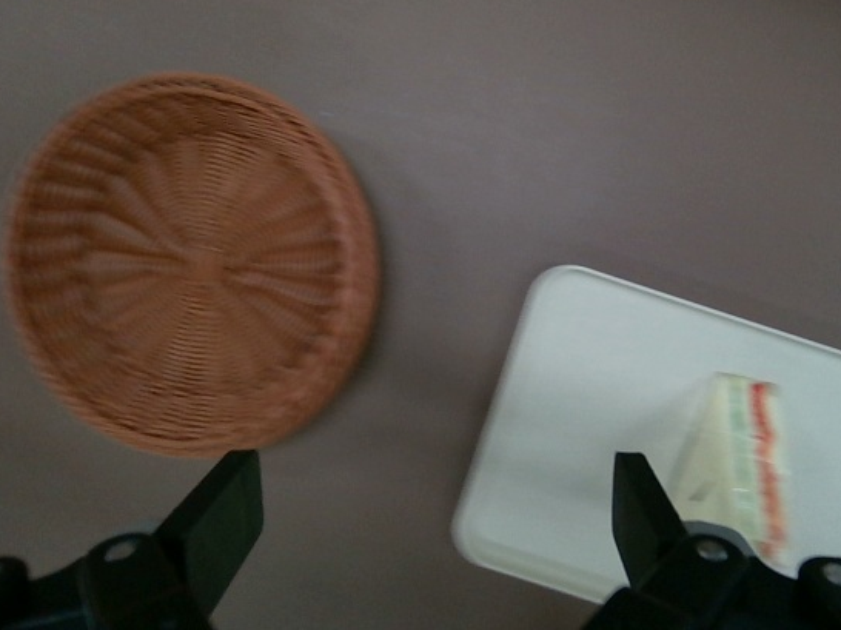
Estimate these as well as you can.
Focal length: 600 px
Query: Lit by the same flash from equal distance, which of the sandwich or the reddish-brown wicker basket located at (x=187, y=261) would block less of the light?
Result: The sandwich.
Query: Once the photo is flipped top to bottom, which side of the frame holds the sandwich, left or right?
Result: Right.
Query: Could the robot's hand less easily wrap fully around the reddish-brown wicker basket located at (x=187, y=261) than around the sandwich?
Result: Yes.
